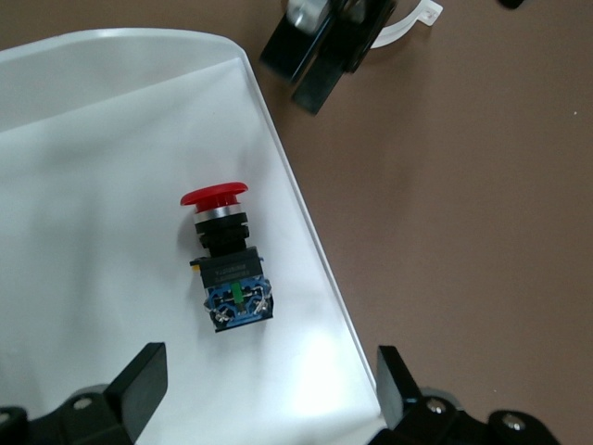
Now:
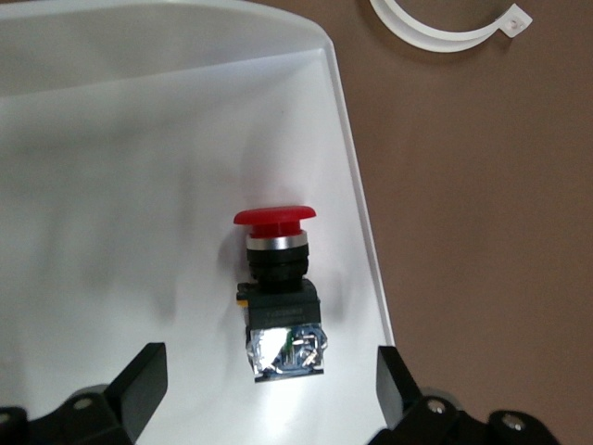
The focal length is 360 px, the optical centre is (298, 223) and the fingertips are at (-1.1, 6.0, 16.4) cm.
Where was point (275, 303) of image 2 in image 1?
[221, 263]
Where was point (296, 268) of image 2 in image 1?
[236, 232]
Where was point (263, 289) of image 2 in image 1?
[213, 255]
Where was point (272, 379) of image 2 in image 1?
[230, 327]
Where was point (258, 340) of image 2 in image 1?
[212, 296]
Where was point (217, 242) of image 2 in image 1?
[173, 227]
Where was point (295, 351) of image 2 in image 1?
[246, 302]
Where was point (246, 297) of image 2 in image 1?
[197, 262]
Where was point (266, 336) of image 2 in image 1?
[218, 292]
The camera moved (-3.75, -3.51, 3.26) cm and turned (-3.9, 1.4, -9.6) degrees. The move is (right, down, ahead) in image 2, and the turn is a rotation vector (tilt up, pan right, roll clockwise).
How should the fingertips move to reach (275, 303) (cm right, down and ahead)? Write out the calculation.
In image 1: (221, 263)
Lens distortion: small
Without the rotation = (221, 263) rotated by (3.9, -1.4, 9.6) degrees = (209, 224)
Shift in y = 224 − 303 = -79 px
Pixels from centre = 224 − 223 = 1 px
Depth = (focal length × move down − pixels from centre × move ahead) / shift = (360 × (-3.51) − 1 × 3.26) / (-79) = (-1263.6 − 3.26) / (-79) = -1266.86 / (-79) = 16.0 cm
Right of the camera = (x − centre x) × depth / focal length = (275 − 298) × 16.0 / 360 = -1.0 cm
Down from the camera = (y − centre y) × depth / focal length = (303 − 223) × 16.0 / 360 = 3.6 cm
Offset = (right, down, depth) − fingertips = (-1.0, 3.6, 16.0) − (-1.1, 6.0, 16.4) = (0.1, -2.4, -0.4) cm
Between the fingers? no
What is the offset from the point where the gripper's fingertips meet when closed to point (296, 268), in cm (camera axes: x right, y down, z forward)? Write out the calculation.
In image 1: (236, 232)
Lens distortion: small
Without the rotation = (236, 232) rotated by (3.9, -1.4, 9.6) degrees = (228, 196)
Shift in y = 196 − 268 = -72 px
Pixels from centre = 196 − 223 = -27 px
Depth = (focal length × move down − pixels from centre × move ahead) / shift = (360 × (-3.51) − (-27) × 3.26) / (-72) = (-1263.6 − (-88.02)) / (-72) = -1175.58 / (-72) = 16.3 cm
Right of the camera = (x − centre x) × depth / focal length = (296 − 298) × 16.3 / 360 = -0.1 cm
Down from the camera = (y − centre y) × depth / focal length = (268 − 223) × 16.3 / 360 = 2.0 cm
Offset = (right, down, depth) − fingertips = (-0.1, 2.0, 16.3) − (-1.1, 6.0, 16.4) = (1.0, -4.0, -0.1) cm
Between the fingers? no
